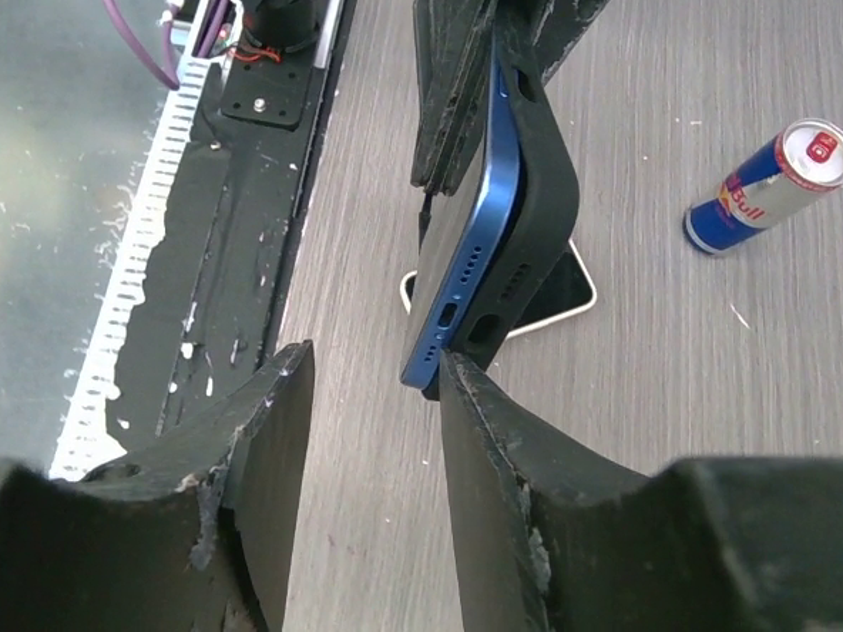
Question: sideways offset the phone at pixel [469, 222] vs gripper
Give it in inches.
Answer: right by 0.8 in

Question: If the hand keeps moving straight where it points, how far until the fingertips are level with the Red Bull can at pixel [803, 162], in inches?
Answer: ~9.7 in

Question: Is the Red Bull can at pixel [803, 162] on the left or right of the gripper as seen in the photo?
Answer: right

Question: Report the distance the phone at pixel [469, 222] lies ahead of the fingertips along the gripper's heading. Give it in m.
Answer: ~0.010 m

